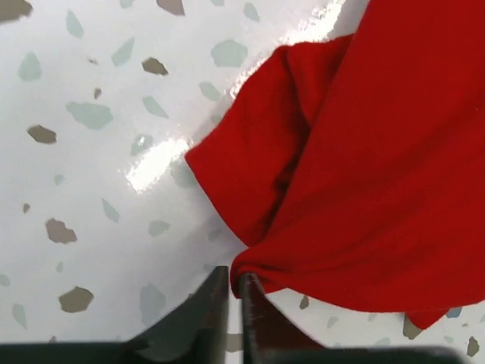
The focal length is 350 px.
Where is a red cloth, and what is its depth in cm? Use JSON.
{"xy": [367, 162], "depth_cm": 15.6}
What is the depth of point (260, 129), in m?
0.168
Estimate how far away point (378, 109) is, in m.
0.150
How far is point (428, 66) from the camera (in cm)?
14.7
